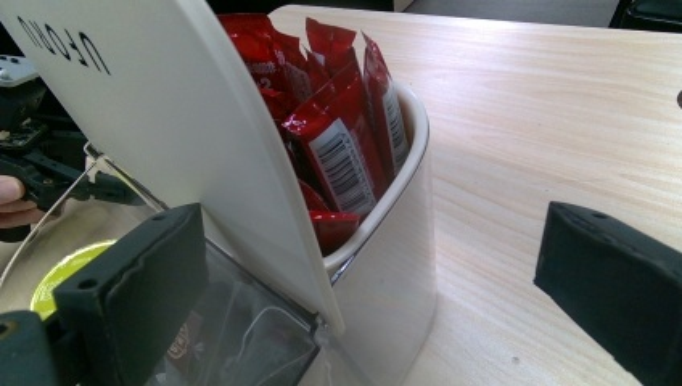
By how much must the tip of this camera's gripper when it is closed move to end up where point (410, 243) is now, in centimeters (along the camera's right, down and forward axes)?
(1.5, 1.1, 0.6)

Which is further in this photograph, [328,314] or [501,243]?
[501,243]

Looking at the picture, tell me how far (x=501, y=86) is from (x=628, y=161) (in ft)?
0.40

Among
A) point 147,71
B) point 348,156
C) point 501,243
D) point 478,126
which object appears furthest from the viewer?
point 478,126

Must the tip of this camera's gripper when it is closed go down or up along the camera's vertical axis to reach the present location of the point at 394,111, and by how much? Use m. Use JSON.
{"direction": "up", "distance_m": 0.031}

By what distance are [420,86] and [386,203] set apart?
0.936ft

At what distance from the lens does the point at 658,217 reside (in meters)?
0.21

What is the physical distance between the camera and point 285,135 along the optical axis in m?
0.09

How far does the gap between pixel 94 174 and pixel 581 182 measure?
0.36 meters

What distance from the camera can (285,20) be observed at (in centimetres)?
54.1

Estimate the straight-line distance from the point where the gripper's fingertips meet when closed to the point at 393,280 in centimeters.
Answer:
2.5

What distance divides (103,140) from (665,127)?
1.112ft

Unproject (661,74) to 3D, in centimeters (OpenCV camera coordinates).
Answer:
(25.4, -9.3, 27.5)

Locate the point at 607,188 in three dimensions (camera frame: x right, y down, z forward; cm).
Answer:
(17.4, -0.2, 22.6)

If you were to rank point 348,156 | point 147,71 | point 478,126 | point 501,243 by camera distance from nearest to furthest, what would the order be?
point 147,71 < point 348,156 < point 501,243 < point 478,126

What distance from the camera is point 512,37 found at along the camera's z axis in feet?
1.18

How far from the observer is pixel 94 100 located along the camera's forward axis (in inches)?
4.17

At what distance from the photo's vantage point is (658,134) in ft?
0.80

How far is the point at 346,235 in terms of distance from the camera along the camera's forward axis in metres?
0.09

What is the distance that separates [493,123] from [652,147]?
0.10 metres

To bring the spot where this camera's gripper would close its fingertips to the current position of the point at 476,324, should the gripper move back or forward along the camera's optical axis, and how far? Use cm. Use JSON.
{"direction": "forward", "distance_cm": 8.3}

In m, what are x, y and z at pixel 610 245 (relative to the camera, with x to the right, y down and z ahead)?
(0.052, 0.010, 0.067)

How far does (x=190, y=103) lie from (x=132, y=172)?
90 mm

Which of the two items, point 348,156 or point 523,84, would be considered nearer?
point 348,156

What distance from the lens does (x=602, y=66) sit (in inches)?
11.75

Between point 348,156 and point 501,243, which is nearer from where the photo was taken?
point 348,156

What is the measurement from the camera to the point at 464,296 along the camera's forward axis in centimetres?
20.6
